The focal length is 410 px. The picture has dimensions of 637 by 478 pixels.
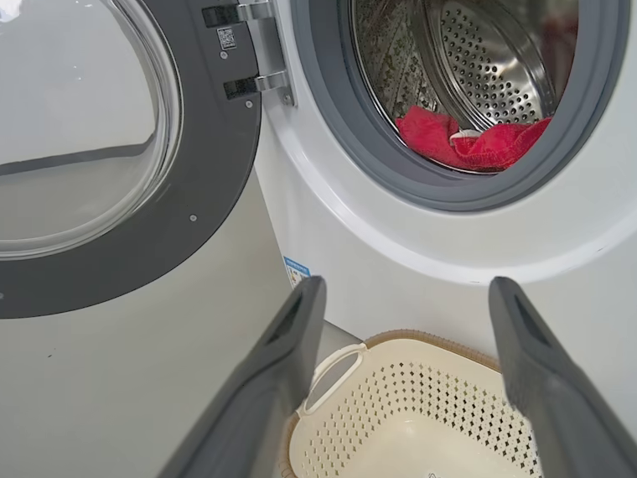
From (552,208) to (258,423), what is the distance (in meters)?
0.350

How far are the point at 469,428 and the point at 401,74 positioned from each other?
0.582 metres

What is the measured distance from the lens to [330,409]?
48.8 centimetres

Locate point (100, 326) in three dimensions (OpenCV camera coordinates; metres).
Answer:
(-0.440, 0.181, 0.918)

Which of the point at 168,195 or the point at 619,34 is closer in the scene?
the point at 619,34

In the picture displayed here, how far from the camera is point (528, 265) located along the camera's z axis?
37.8cm

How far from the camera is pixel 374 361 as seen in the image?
52.1 centimetres

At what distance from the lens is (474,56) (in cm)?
70.3

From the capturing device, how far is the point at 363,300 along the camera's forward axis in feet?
1.998

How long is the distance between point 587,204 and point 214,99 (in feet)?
1.311

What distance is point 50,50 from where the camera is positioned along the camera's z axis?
1.335 ft

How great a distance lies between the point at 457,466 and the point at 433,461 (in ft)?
0.101

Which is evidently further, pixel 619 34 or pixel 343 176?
pixel 343 176

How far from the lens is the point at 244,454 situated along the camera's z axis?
6.4cm

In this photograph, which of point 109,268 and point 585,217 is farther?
point 109,268

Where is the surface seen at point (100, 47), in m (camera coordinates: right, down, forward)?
(-0.198, -0.176, 0.421)

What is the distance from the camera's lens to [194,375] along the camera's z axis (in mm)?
745

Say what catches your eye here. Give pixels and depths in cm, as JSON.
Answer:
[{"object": "grey-blue gasket", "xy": [445, 189], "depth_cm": 42.1}]
